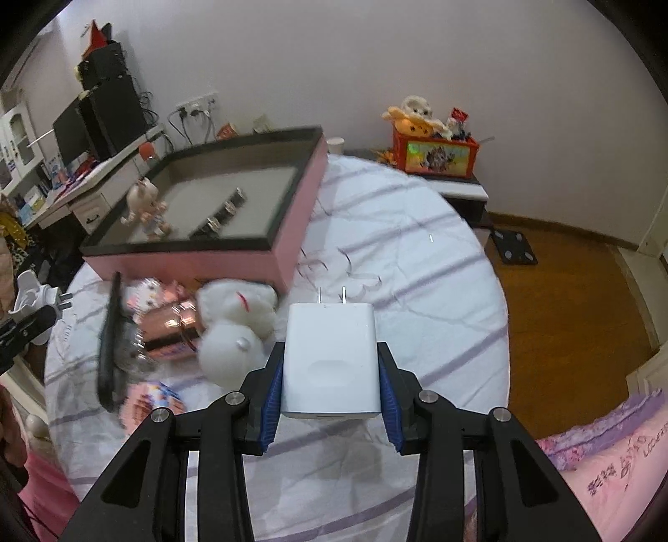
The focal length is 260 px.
Q1. The pink-gold bottle at pixel 171,329 or the spot at 314,198, which one's closer?
A1. In the comparison between the spot at 314,198 and the pink-gold bottle at pixel 171,329, the closer to the camera is the pink-gold bottle at pixel 171,329.

Q2. Which is the closer of the two, the spot at 425,312 or the white wall charger at pixel 332,359?
A2. Comparing the spot at 425,312 with the white wall charger at pixel 332,359, the nearer to the camera is the white wall charger at pixel 332,359.

Q3. I'm wondering how far the spot at pixel 111,334 is from the pink-gold bottle at pixel 171,329.
A3. distance from the pink-gold bottle at pixel 171,329 to the spot at pixel 111,334 is roughly 67 millimeters

Q4. Need depth of the spot at 221,191 from the camera.
A4. The distance between the lens and the spot at 221,191 is 324 millimeters.

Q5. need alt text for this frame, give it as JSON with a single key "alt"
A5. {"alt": "A black gripper around a white power adapter above a round table with a pink box, plush toys and other small items"}

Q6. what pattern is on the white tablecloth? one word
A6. Striped

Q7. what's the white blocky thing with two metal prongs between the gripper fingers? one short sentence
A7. It's a white plug-in power adapter.

